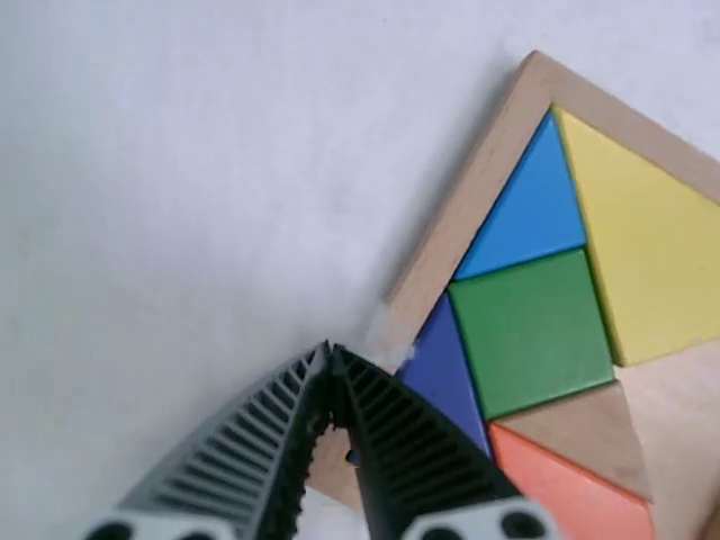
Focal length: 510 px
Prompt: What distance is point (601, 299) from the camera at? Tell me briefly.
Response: It's roughly 133 millimetres from the lens.

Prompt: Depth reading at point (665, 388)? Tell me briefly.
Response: It's about 139 millimetres away.

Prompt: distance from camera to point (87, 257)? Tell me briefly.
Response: Depth: 125 millimetres.

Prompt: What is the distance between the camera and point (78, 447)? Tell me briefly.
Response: About 127 millimetres.

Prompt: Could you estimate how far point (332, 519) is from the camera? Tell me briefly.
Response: Looks like 132 millimetres.

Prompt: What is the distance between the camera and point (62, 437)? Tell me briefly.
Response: 127 millimetres from the camera.

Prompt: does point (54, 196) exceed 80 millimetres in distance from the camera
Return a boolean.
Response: True

